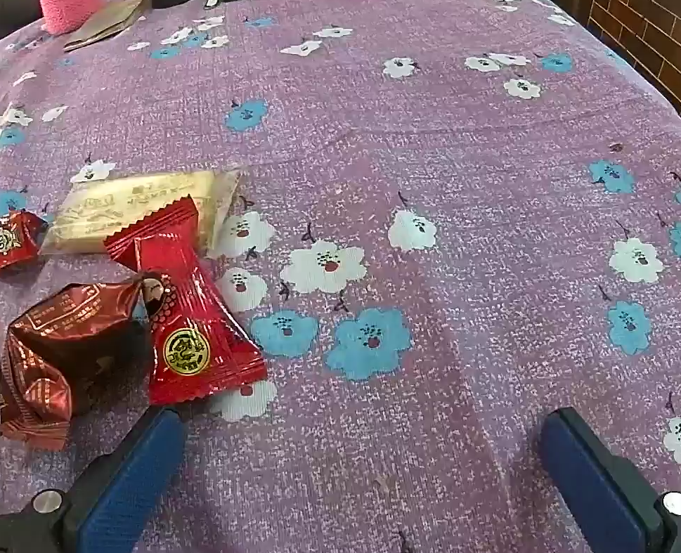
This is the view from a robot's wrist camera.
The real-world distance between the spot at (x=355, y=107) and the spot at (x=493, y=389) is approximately 5.8 inches.
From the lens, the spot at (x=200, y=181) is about 6.5 inches away.
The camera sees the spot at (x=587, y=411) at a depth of 4.3 inches.
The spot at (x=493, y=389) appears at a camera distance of 4.5 inches.
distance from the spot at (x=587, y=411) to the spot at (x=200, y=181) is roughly 6.3 inches
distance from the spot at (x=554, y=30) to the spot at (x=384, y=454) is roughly 12.6 inches
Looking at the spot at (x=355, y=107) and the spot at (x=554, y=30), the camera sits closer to the spot at (x=355, y=107).
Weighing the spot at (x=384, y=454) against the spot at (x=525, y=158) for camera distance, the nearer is the spot at (x=384, y=454).
